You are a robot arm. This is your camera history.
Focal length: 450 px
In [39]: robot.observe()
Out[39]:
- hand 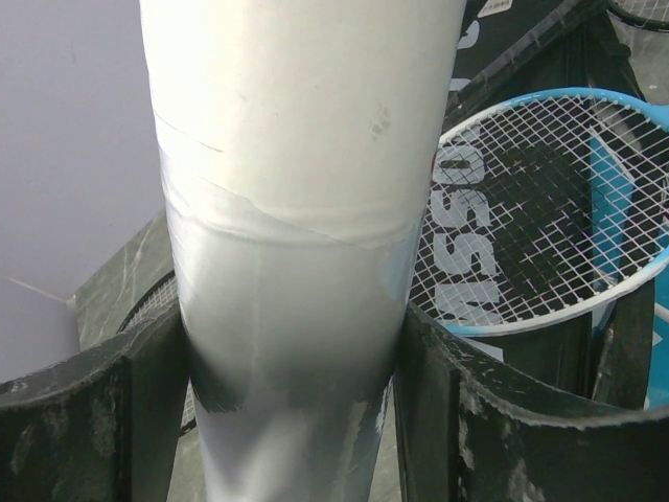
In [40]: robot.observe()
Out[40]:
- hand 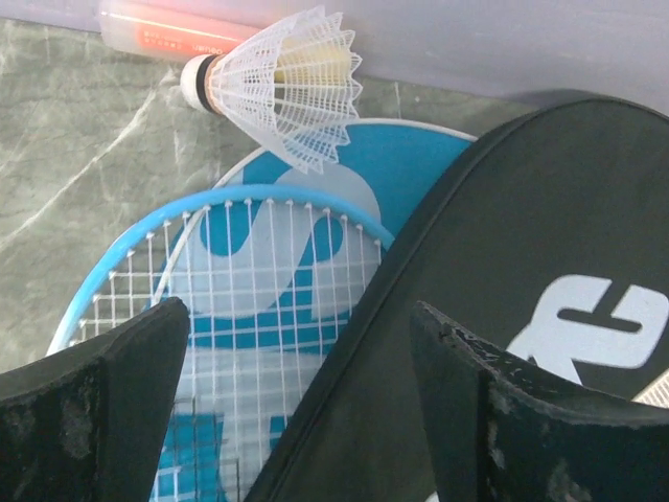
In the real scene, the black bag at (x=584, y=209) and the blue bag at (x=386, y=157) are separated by 100 millimeters, point to point.
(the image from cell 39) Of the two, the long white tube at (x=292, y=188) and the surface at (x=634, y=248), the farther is the surface at (x=634, y=248).
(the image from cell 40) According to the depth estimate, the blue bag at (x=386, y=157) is 218 millimeters from the camera.
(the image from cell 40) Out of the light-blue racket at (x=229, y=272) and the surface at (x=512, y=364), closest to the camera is the surface at (x=512, y=364).
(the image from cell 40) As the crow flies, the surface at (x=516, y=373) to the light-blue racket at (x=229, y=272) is 138 millimeters.
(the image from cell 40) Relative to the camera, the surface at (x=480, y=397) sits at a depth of 85 millimeters.
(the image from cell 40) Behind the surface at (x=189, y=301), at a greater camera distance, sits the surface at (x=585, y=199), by 31 millimeters.
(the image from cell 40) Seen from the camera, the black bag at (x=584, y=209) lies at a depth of 224 millimeters.
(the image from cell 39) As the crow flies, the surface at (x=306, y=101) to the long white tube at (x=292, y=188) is 16 millimeters.
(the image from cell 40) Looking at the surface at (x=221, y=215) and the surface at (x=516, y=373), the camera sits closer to the surface at (x=516, y=373).
